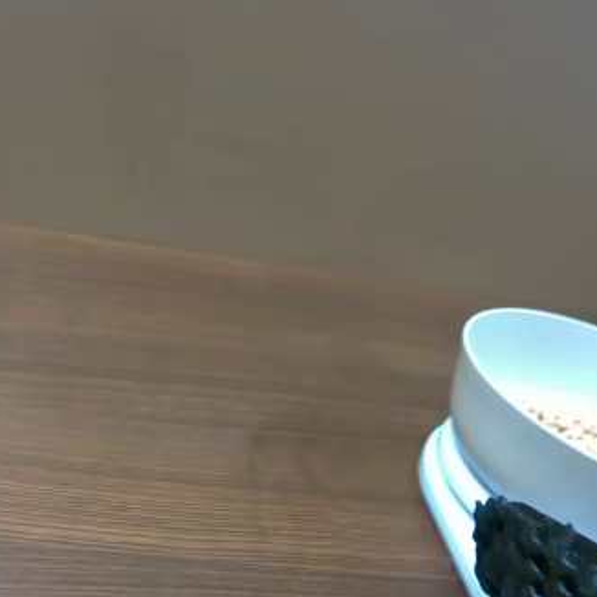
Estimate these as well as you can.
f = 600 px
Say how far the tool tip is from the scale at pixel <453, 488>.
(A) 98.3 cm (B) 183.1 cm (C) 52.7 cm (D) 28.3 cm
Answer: D
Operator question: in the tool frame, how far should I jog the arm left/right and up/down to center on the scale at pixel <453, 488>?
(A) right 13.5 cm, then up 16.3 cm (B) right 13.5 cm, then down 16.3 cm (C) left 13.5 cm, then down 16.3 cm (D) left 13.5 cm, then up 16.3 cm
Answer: B
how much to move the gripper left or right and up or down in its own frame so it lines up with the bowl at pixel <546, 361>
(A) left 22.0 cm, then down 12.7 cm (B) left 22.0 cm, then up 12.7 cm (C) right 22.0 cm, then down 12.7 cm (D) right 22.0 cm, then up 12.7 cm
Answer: C
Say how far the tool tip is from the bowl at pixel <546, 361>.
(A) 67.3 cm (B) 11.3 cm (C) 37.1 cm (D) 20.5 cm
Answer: C
